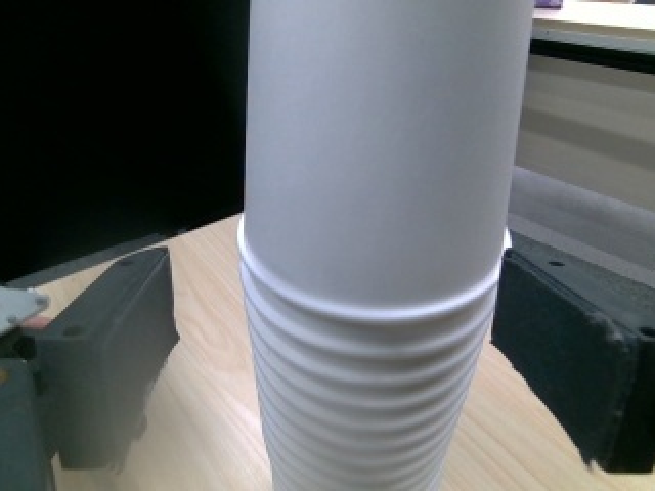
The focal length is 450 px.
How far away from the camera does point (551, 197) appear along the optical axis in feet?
6.087

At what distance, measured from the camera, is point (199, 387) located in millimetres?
376

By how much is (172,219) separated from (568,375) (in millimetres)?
1215

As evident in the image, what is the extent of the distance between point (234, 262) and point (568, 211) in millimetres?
1647

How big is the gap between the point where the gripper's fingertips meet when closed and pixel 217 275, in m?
0.409

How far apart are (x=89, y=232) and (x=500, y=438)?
3.613 feet

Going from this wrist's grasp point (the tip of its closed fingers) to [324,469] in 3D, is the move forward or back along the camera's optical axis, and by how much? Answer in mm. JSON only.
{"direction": "forward", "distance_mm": 52}

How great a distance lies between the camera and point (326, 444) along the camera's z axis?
157 millimetres

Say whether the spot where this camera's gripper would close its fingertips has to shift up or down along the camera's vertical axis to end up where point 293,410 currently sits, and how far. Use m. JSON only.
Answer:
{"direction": "down", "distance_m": 0.051}

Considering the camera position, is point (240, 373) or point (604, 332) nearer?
point (604, 332)

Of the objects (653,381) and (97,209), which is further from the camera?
(97,209)

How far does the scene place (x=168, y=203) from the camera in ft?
3.841

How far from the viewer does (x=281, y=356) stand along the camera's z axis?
0.141m

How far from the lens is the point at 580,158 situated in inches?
59.59

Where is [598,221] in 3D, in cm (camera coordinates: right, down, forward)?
(100.5, -8.8, 172.6)

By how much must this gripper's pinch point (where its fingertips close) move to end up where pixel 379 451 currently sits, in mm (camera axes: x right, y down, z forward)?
(18, 65, 44)

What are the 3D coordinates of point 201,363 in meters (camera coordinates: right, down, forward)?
(-0.115, 0.107, 0.397)

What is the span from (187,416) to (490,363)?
0.263 m

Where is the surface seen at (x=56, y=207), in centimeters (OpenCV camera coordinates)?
(-67.7, -9.5, 105.9)

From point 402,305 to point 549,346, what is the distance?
41mm

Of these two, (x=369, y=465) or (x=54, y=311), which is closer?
(x=369, y=465)

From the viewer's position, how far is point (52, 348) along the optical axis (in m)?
0.062

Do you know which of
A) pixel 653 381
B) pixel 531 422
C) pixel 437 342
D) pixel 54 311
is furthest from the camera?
pixel 54 311

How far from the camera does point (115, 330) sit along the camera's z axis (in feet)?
0.223

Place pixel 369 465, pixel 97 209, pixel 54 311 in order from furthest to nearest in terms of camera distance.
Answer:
pixel 97 209, pixel 54 311, pixel 369 465

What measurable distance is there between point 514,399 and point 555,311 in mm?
328

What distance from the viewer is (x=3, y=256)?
106.5 cm
